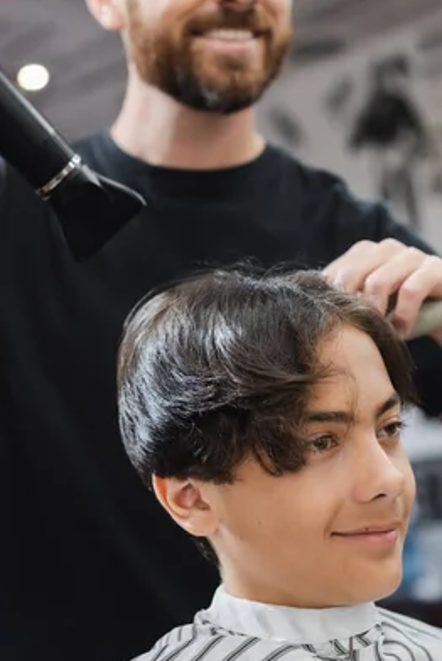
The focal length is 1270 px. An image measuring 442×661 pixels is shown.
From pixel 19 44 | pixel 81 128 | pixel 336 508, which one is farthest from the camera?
pixel 81 128

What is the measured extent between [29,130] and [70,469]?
0.41 meters

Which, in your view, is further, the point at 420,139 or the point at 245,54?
the point at 420,139

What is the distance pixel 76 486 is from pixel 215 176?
42 cm

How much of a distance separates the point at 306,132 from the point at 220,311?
5.09 m

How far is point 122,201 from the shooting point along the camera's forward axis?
1288 millimetres

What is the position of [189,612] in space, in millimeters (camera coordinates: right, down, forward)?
(-33, 303, 1373)

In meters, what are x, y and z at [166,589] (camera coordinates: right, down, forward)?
(-0.06, 0.28, 1.38)

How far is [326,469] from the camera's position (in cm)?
114

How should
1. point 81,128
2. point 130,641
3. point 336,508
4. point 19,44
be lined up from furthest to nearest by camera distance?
1. point 81,128
2. point 19,44
3. point 130,641
4. point 336,508

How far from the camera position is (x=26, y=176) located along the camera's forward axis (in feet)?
4.06

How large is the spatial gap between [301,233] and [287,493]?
0.50 m

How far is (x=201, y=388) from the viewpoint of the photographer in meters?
1.17

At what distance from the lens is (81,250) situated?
132 centimetres

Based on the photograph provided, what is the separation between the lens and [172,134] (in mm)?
1555

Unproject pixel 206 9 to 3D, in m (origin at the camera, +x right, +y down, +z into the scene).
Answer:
(-0.02, -0.37, 1.46)

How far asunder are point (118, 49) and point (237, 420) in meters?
4.84

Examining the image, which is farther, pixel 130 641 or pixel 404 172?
pixel 404 172

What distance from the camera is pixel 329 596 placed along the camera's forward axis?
46.2 inches

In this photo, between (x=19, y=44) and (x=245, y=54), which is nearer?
(x=245, y=54)

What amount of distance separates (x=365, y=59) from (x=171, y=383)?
16.2 ft

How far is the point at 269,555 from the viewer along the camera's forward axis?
1169 millimetres

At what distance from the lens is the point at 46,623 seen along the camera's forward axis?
1.42m
